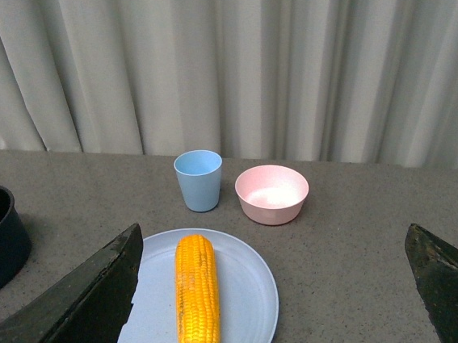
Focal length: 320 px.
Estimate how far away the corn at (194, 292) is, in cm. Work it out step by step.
Actual size: about 4.7 cm
Edges: (175, 293), (218, 291)
Size in pixels = sqrt((218 - 175)^2 + (293 - 291)^2) = 43 px
Depth = focal length * actual size / size in pixels = 320 * 4.7 / 43 = 35.0 cm
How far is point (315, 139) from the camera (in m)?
0.667
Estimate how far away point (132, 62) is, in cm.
62.2
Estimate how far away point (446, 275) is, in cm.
8.1
